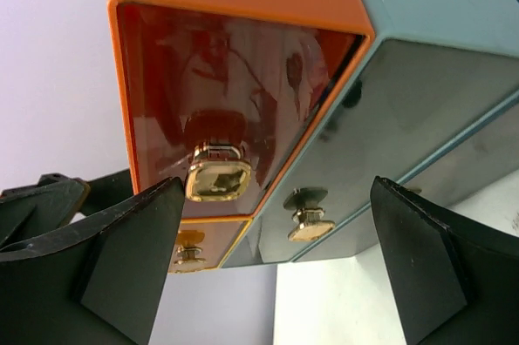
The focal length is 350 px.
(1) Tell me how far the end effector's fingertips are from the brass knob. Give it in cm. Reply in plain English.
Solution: It's 2.5 centimetres.
